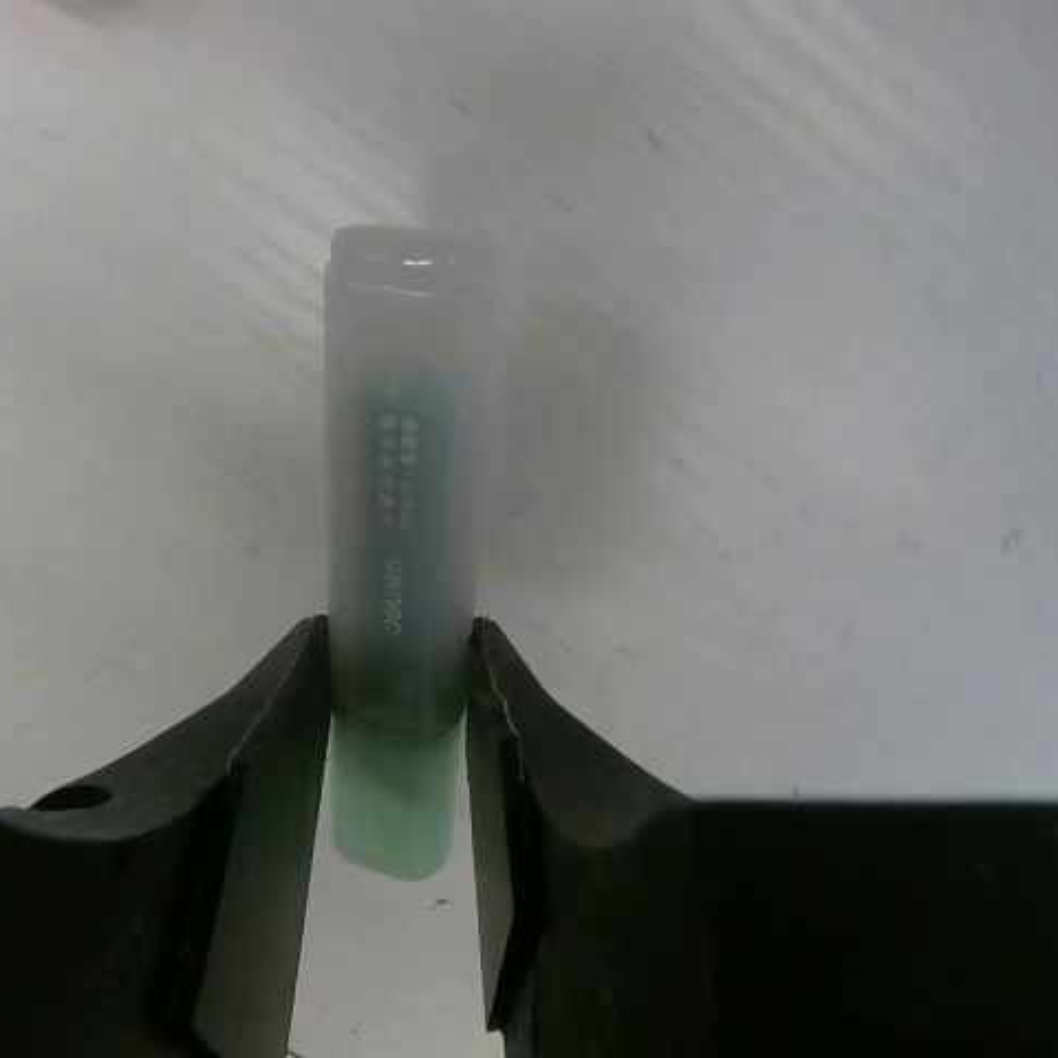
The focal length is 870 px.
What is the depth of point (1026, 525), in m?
0.149
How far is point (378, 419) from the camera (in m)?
0.124
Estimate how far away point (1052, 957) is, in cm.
3.0
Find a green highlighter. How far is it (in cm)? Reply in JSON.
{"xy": [404, 287], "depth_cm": 11.9}
